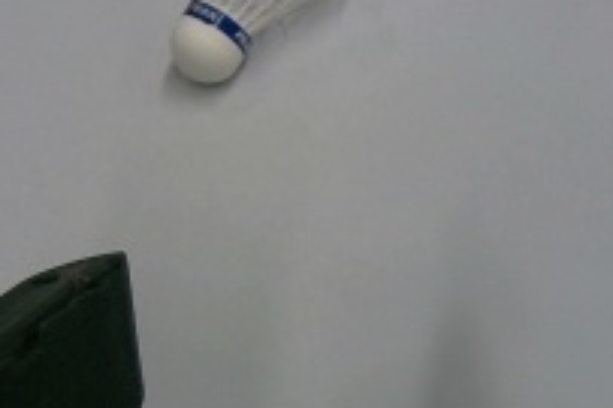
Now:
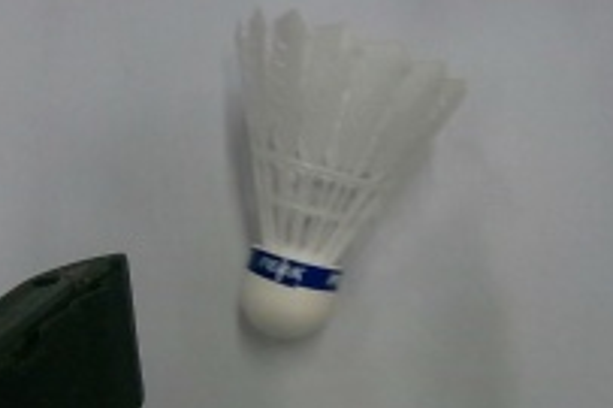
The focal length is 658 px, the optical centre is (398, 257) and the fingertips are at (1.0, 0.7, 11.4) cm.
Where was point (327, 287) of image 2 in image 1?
[236, 40]
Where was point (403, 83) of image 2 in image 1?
out of view
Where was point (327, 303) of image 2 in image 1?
[235, 58]
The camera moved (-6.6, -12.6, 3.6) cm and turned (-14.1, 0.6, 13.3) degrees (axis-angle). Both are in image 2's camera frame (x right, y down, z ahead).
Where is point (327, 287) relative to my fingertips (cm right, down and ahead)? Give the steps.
In image 1: (236, 40)
Lens distortion: small
With the camera's turn undone = (236, 40) rotated by (14.1, -0.6, -13.3) degrees = (138, -107)
Shift in y = -107 − 287 = -394 px
Pixels from centre = -107 − 257 = -364 px
Depth = (focal length × move down − pixels from centre × move ahead) ÷ shift = (658 × (-12.6) − (-364) × 3.6) ÷ (-394) = (-8290.8 − (-1310.4)) ÷ (-394) = -6980.4 ÷ (-394) = 17.7 cm
Right of the camera = (x − centre x) × depth ÷ focal length = (327 − 398) × 17.7 ÷ 658 = -1.9 cm
Down from the camera = (y − centre y) × depth ÷ focal length = (287 − 257) × 17.7 ÷ 658 = 0.8 cm
From the fingertips = (right, down, depth) − fingertips = (-1.9, 0.8, 17.7) − (1.0, 0.7, 11.4) = (-2.9, 0.1, 6.3) cm
Would the fingertips close on that exact spot? no
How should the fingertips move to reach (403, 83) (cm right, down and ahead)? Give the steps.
In image 1: out of view, so can't triangulate
Depth ≈ 16.1 cm
Right of the camera = (x − centre x) × depth ÷ focal length = (403 − 398) × 16.1 ÷ 658 = 0.1 cm
Down from the camera = (y − centre y) × depth ÷ focal length = (83 − 257) × 16.1 ÷ 658 = -4.3 cm
From the fingertips = (right, down, depth) − fingertips = (0.1, -4.3, 16.1) − (1.0, 0.7, 11.4) = (-0.9, -5.0, 4.7) cm
Would the fingertips close on that exact spot? no
